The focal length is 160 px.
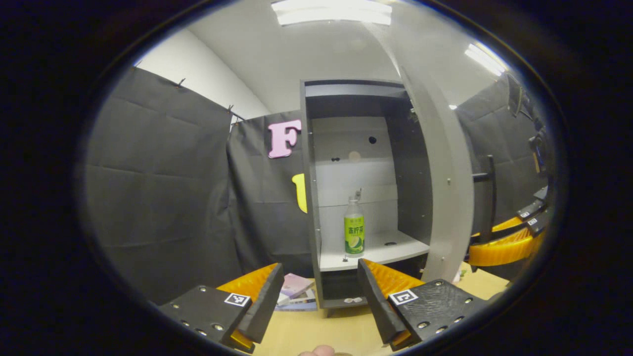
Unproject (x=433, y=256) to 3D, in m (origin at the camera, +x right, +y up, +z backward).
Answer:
(0.406, -0.298, -0.365)

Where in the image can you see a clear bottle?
(354, 232)

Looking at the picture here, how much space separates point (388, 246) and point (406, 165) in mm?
382

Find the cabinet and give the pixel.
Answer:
(363, 173)

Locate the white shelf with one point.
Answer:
(395,249)

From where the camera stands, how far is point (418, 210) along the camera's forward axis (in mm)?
512

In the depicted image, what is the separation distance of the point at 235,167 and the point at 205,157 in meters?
0.264

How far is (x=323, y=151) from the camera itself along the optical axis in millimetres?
703

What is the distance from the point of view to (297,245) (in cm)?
103.6

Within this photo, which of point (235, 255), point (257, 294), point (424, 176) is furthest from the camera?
point (235, 255)

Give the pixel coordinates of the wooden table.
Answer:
[316,331]

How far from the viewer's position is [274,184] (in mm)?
1143

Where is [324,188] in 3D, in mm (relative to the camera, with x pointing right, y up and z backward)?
(40, -43, -703)

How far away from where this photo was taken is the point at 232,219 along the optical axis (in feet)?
3.485

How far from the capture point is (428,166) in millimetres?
433

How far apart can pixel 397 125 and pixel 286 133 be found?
0.903 meters

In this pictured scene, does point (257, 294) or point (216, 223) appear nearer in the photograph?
point (257, 294)

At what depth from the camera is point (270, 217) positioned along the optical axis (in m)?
1.078

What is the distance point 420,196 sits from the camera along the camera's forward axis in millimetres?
502

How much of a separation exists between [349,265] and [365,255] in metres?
0.084
